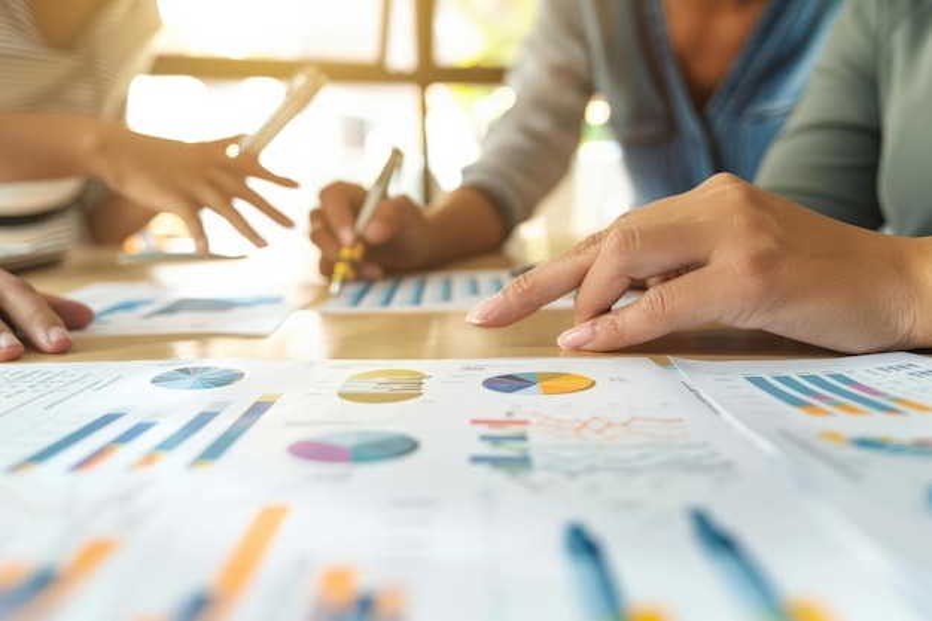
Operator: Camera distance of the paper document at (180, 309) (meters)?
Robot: roughly 1.096 metres
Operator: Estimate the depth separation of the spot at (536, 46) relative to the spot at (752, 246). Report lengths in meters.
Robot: roughly 0.770 metres
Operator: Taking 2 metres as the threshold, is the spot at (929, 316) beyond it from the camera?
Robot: no
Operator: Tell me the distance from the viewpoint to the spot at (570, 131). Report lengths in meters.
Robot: roughly 1.640 metres
